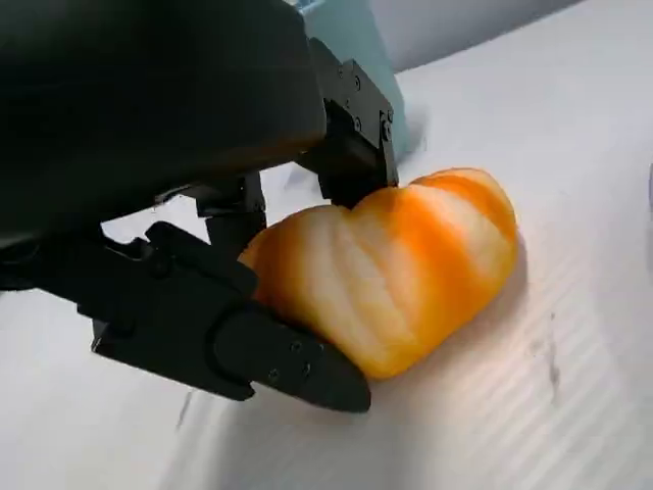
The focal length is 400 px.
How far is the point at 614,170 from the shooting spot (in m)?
0.161

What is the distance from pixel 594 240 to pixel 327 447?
0.120 meters

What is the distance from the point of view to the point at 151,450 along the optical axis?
0.176m

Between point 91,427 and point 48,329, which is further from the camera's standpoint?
point 48,329

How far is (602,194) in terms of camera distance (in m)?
0.155

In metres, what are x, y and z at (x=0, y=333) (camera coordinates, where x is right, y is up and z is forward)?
(-0.325, -0.085, 0.389)

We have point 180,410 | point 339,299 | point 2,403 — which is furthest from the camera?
point 2,403

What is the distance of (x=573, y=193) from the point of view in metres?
0.162

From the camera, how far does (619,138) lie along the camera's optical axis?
0.172 m

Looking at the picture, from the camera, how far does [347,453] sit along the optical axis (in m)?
0.131

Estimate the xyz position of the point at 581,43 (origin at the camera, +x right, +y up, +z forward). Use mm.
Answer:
(162, 133, 258)

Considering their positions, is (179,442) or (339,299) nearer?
(339,299)

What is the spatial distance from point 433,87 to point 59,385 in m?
0.343

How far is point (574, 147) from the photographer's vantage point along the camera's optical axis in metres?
0.182

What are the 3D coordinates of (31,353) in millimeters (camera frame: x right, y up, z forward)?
(-244, -87, 322)

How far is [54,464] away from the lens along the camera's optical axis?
20.1 cm

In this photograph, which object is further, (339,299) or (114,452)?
(114,452)

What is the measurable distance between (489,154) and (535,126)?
0.092 ft

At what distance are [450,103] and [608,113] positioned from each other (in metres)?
0.112

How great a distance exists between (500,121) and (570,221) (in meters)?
0.097

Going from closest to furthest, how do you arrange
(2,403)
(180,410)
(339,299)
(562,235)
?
(339,299), (562,235), (180,410), (2,403)

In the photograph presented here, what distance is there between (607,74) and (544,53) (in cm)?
6.7

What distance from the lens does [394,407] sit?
0.443 feet
